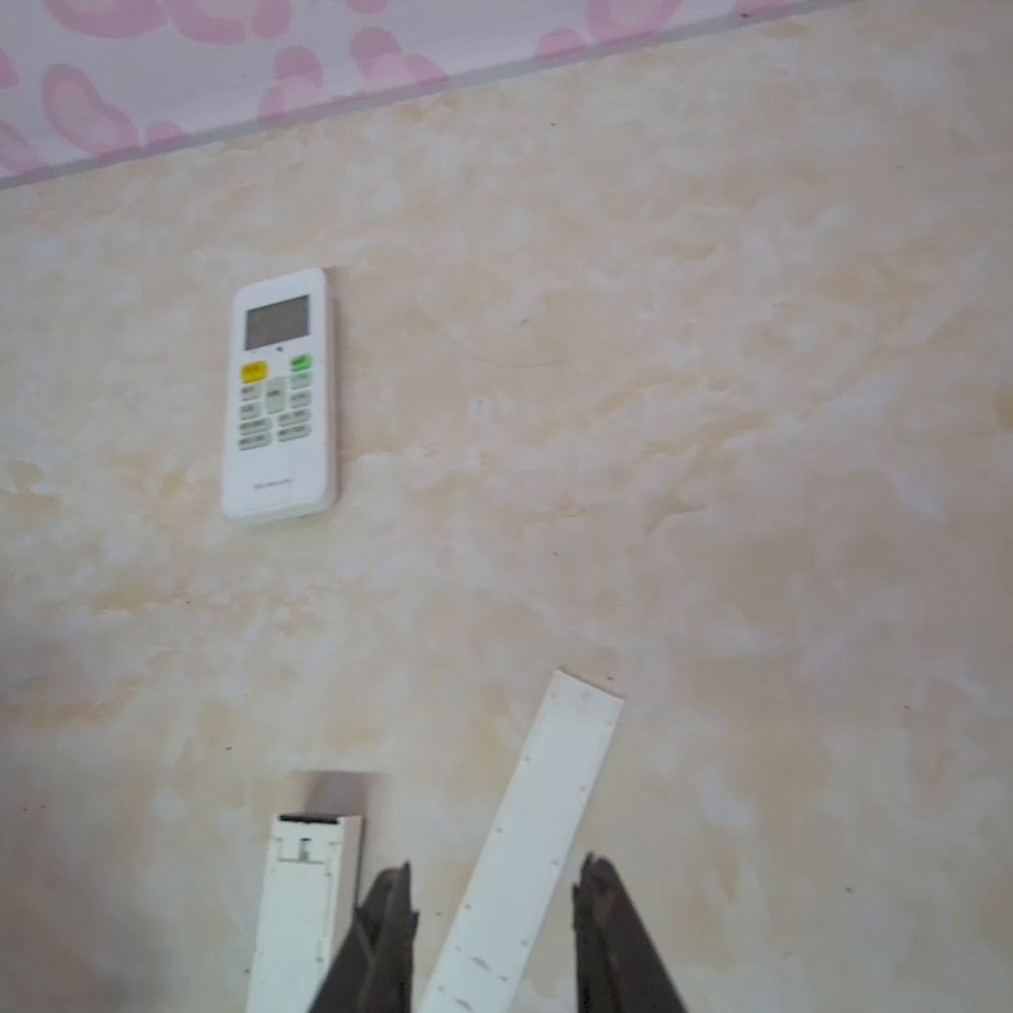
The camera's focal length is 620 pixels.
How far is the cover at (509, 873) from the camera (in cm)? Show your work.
Physical span ≈ 3.1 cm
Opposite edges: (477, 860), (556, 892)
Span in the image = √((556 - 477)² + (892 - 860)²) = 85 px
Distance = focal length · physical span / span in the image = 620 · 3.1 / 85 = 22.6 cm
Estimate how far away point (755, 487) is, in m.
0.26
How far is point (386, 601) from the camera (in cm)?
27.6
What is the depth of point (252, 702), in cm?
27.4
